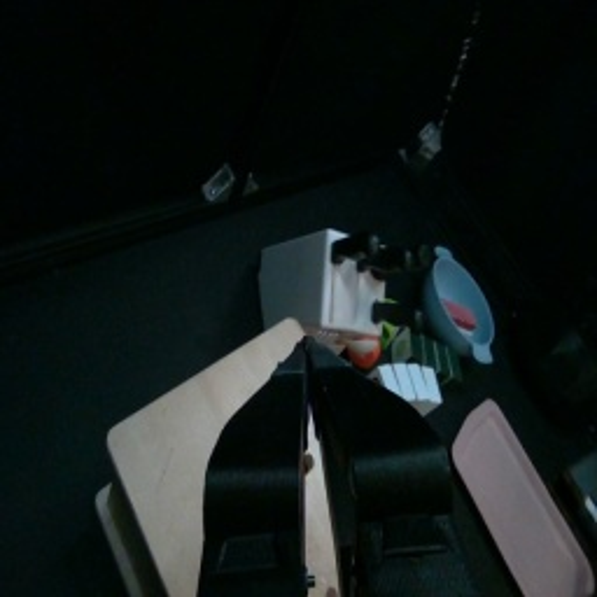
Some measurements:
What is the direct line distance between the blue bowl near 458,308 and pixel 381,164?
1) 14 cm
2) 24 cm
3) 39 cm
4) 63 cm
Answer: 2
how far behind the white box near 320,274, depth-wise, is the blue bowl near 458,308?
1) 24 cm
2) 41 cm
Answer: 1
Need the farther of pixel 453,385 and pixel 73,141 from the camera.
1) pixel 453,385
2) pixel 73,141
Answer: 1
